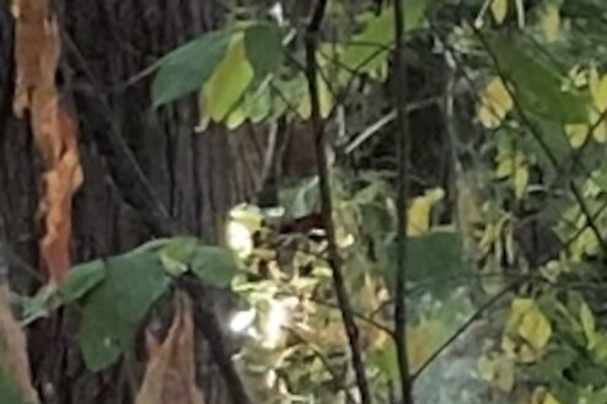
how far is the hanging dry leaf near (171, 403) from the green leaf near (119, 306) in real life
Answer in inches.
It comes to 2.9 in.
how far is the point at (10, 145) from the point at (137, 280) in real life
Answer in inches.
It comes to 37.2 in.
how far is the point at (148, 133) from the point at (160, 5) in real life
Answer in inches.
It comes to 4.9 in.
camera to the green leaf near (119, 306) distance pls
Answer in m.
Looks like 1.911 m.
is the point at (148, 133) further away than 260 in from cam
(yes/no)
no
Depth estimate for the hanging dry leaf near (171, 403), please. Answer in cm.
Roughly 191.3 cm from the viewpoint.
